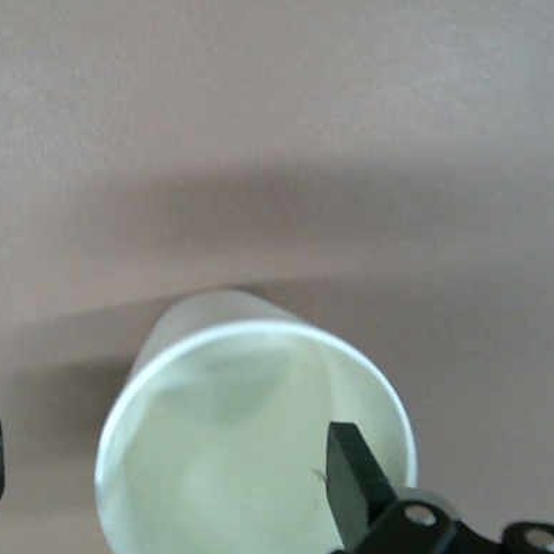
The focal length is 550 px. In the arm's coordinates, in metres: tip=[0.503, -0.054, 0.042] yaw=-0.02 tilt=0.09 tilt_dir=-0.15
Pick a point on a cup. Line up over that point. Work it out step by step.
Cup: pixel (212, 453)
Spot straight below the gripper: (161, 404)
Gap right in the picture: about 0.017 m
Gap up in the picture: about -0.015 m
Picture right, in the arm's axes = (cos(yaw), sin(yaw)) = (cos(-0.02), sin(-0.02)) = (1.000, -0.020)
Picture up, in the arm's axes = (-sin(yaw), cos(yaw)) = (0.020, 1.000)
Move = gap right * picture right + gap up * picture up = 0.017 * (1.000, -0.020) + (-0.015) * (0.020, 1.000) = (0.017, -0.015) m
New position = tip + move = (0.503, -0.054) + (0.017, -0.015) = (0.520, -0.069) m
Distance to move = sqrt(0.017^2 + (-0.015)^2) = 0.023 m
Lined up already (within 0.02 m)? 0.023 >= 0.02, so no
